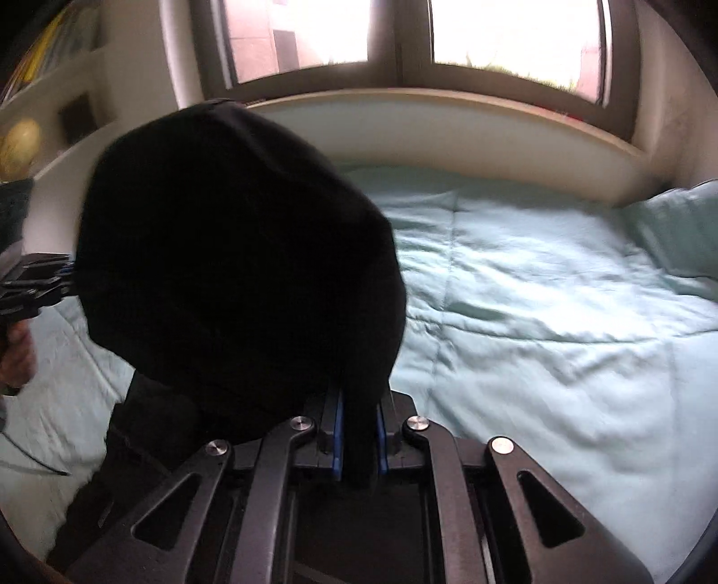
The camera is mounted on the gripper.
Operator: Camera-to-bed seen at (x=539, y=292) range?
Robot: 13 inches
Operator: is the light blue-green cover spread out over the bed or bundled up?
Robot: it's spread out over the bed, with some wrinkles.
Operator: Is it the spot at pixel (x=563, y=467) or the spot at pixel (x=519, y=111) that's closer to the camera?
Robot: the spot at pixel (x=563, y=467)
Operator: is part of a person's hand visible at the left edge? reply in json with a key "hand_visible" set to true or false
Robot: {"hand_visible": true}
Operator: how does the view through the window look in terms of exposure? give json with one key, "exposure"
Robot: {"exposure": "overexposed"}
